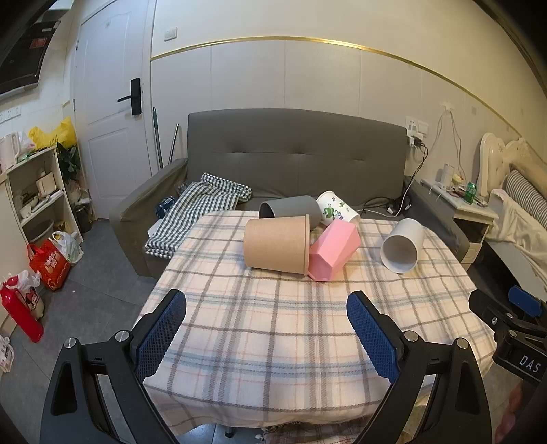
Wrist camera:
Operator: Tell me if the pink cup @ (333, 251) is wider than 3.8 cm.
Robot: Yes.
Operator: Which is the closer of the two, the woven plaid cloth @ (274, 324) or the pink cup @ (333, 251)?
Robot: The woven plaid cloth.
